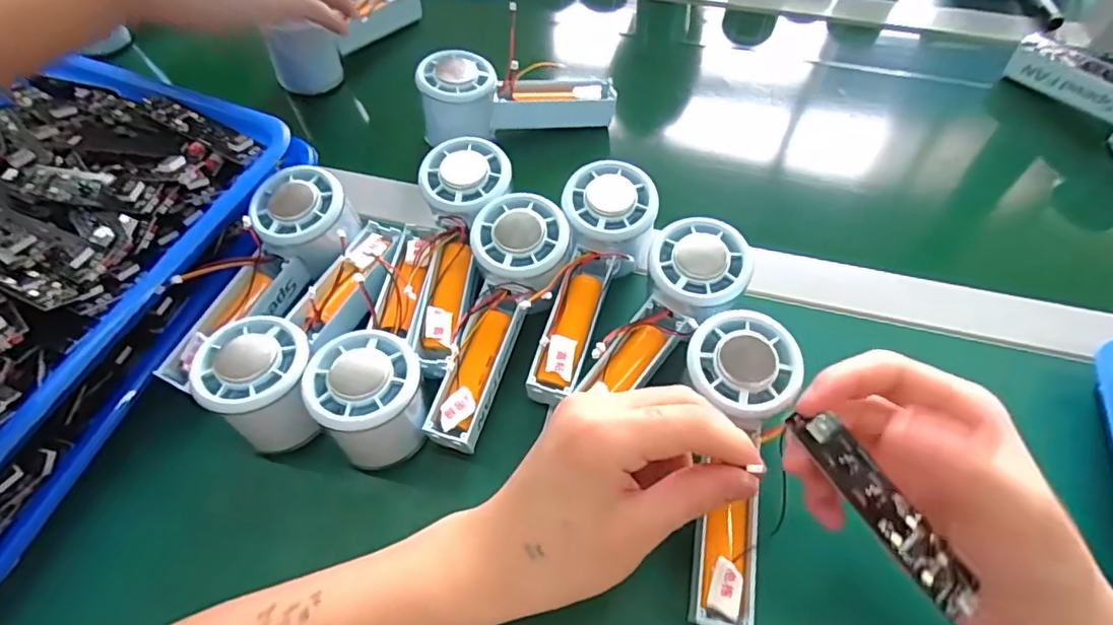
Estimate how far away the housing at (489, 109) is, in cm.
45.8
